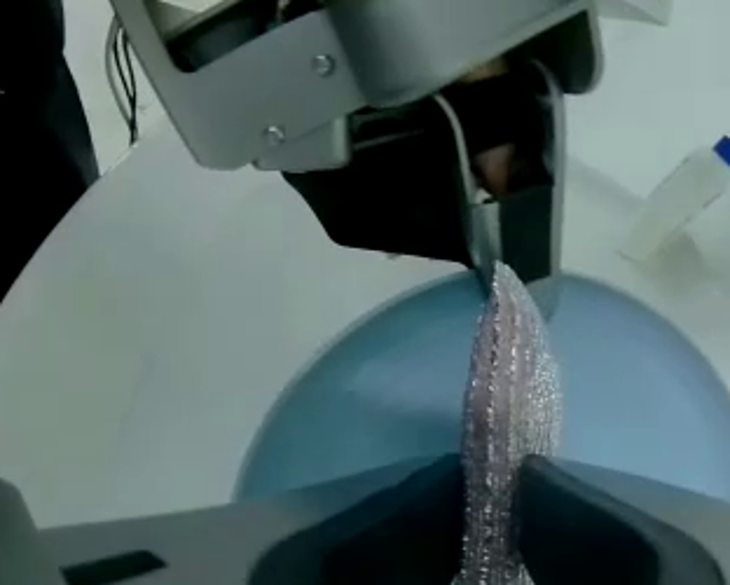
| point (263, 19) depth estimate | 110 millimeters |
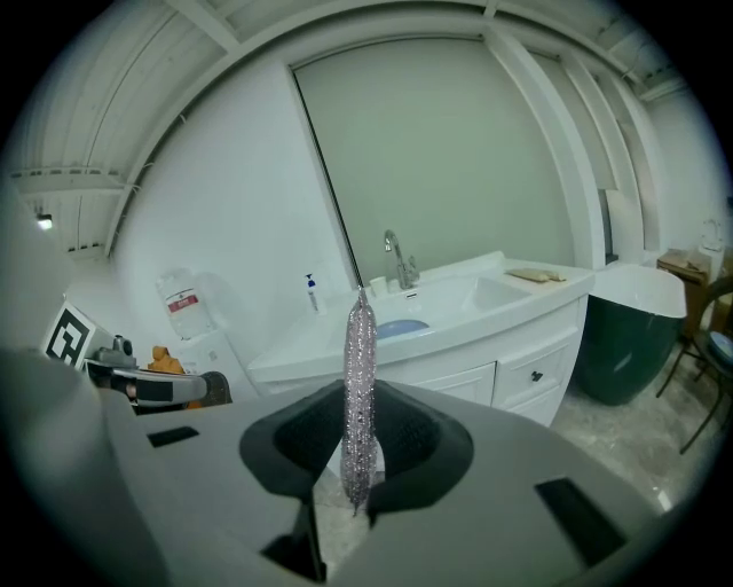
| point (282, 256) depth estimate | 833 millimeters |
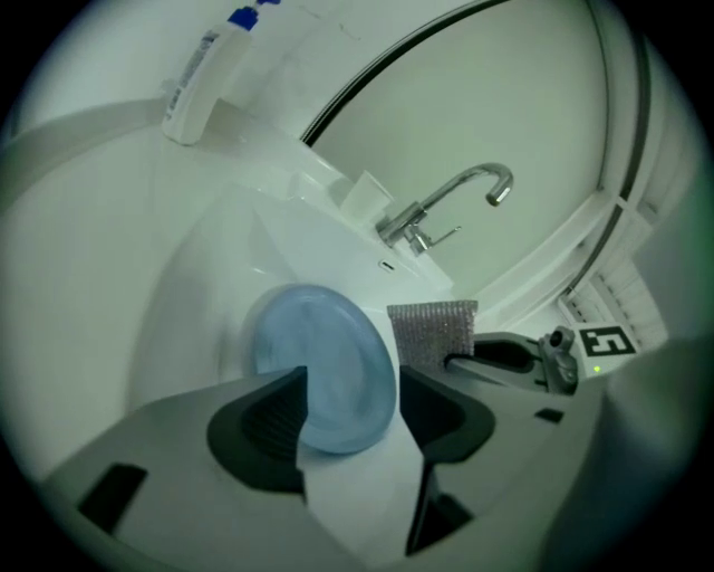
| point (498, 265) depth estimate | 993 millimeters |
